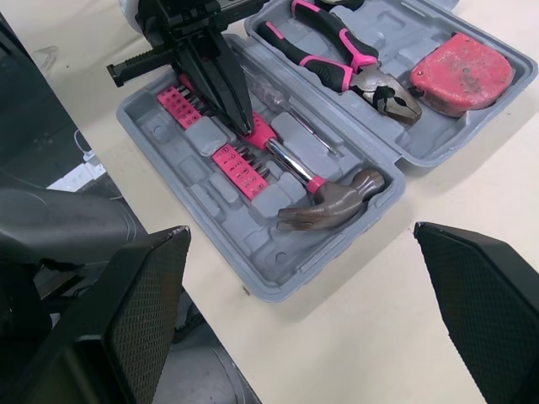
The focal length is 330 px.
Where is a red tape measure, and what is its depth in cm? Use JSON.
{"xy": [459, 72], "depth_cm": 22.9}
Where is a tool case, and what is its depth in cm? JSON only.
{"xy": [253, 269], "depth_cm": 20.6}
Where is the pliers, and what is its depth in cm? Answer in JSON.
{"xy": [361, 59], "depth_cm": 24.8}
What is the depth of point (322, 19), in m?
0.273
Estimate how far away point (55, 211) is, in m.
0.365
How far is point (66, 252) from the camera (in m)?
0.362
